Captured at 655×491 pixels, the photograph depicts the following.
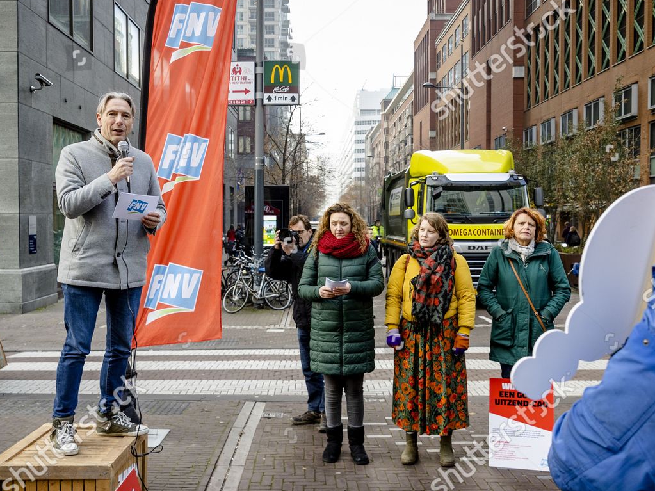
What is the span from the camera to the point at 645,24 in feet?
95.7

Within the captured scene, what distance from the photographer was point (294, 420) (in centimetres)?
627

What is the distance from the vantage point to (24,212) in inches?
543

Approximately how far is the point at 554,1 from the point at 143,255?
41.5 meters

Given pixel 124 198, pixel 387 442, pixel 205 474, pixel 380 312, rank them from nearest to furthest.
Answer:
pixel 124 198, pixel 205 474, pixel 387 442, pixel 380 312

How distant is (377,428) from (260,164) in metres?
9.62

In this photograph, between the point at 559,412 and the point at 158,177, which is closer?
the point at 158,177

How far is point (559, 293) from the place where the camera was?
533 centimetres

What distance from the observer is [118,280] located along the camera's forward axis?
394cm

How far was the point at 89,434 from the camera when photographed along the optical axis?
160 inches

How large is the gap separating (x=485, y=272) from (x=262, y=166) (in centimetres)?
1032

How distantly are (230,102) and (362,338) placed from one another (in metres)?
10.7

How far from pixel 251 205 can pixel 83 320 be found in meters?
20.9

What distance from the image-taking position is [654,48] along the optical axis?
28.5m

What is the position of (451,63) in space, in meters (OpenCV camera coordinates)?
(12.68, -18.65, 68.61)

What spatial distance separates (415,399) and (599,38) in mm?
34068

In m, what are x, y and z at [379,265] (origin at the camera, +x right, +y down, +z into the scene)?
(0.42, 0.16, 5.38)

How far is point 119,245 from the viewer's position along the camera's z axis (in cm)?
397

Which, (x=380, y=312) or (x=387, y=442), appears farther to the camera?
(x=380, y=312)

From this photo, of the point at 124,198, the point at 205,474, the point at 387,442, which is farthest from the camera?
the point at 387,442

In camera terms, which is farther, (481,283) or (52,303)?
(52,303)

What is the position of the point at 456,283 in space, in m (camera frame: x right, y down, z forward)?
(1.00, 0.29, 5.18)

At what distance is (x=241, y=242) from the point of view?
25337 millimetres
